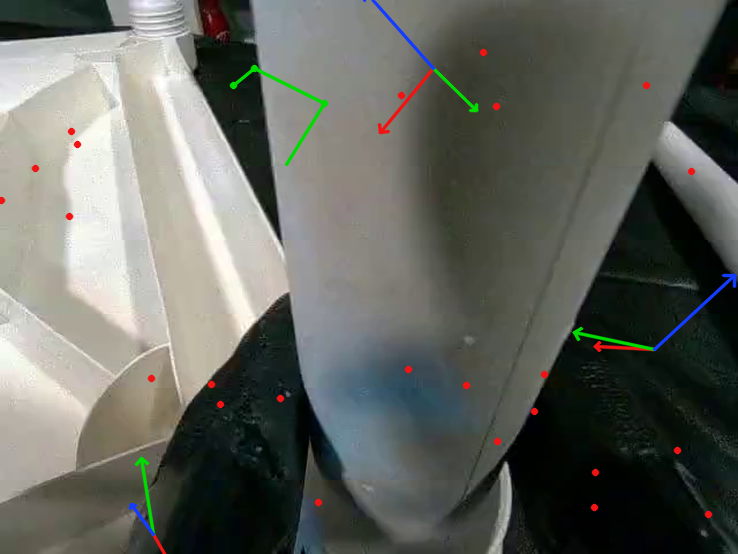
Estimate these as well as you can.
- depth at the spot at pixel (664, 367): 218 millimeters
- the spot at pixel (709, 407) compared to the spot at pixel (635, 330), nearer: The spot at pixel (709, 407)
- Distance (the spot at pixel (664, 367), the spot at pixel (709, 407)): 24 millimeters
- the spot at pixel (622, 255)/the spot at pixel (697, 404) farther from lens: The spot at pixel (622, 255)
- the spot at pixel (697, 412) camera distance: 200 millimeters
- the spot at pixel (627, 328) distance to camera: 236 millimeters
